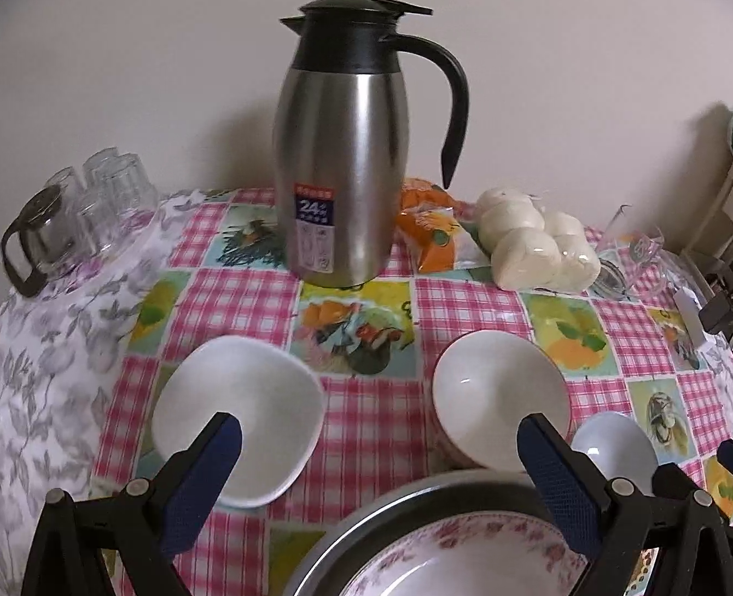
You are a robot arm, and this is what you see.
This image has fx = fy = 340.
quick q: the spot at pixel [434, 404] under 40cm from the cam?
(A) Yes
(B) No
Answer: (A)
How far off is the spot at pixel [434, 244] from whoever took this picture?
(A) 34.7cm
(B) 18.6cm
(C) 64.7cm
(D) 120.5cm
Answer: (A)
Which one is less deep in the scene, the spot at pixel [515, 489] or the spot at pixel [251, 312]?
(A) the spot at pixel [515, 489]
(B) the spot at pixel [251, 312]
Answer: (A)
Which of these two is further from the camera: the spot at pixel [552, 569], the spot at pixel [619, 152]?
(A) the spot at pixel [552, 569]
(B) the spot at pixel [619, 152]
Answer: (B)
distance from camera to the spot at pixel [166, 244]?
(A) 73.6cm
(B) 37.6cm
Answer: (B)
What's the 3D distance the spot at pixel [434, 244] to the spot at pixel [515, 489]?
(A) 16.3cm
(B) 25.1cm
(C) 38.7cm
(D) 10.5cm
Answer: (B)
